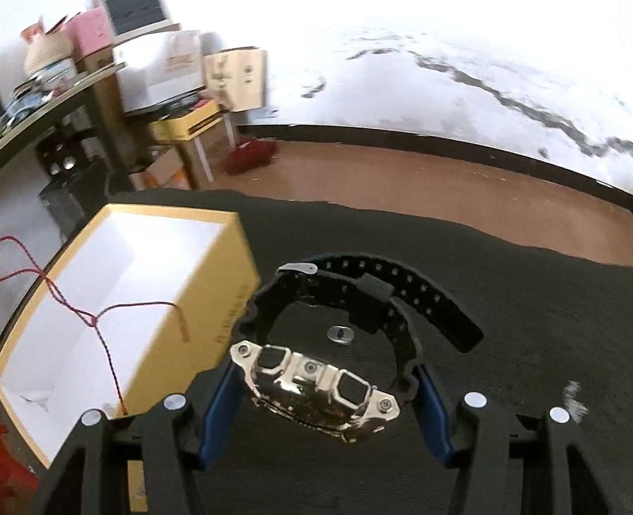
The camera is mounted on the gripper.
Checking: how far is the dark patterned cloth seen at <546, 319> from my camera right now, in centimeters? approx. 28.5 cm
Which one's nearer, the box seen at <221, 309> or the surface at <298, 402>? the surface at <298, 402>
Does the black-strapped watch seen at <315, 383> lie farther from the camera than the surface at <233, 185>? no
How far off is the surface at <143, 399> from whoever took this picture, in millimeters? approx. 185 mm
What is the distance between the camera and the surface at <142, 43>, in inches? approx. 33.5 in
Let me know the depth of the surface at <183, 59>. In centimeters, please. approx. 111.5 cm
